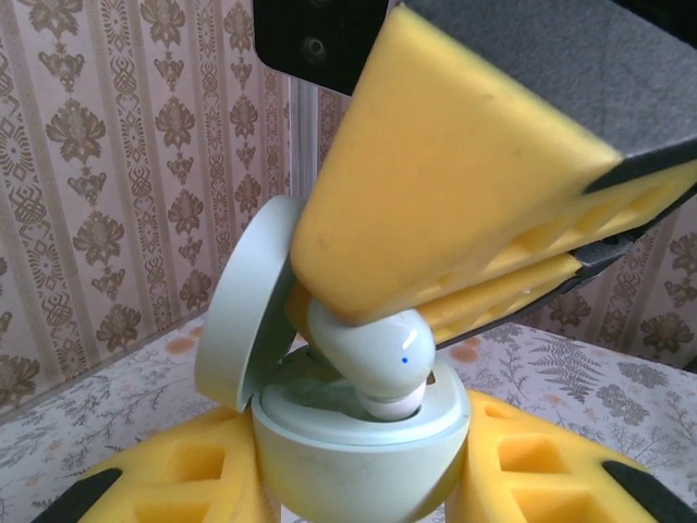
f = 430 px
> depth of the open case at pixel <361, 441>
Approximately 6 centimeters
> depth of the white earbud at pixel <370, 365>
Approximately 6 centimeters
> depth of the spot at pixel <8, 153>
Approximately 45 centimeters
> depth of the spot at pixel <656, 333>
Approximately 66 centimeters
> depth of the spot at pixel <228, 447>
Approximately 7 centimeters
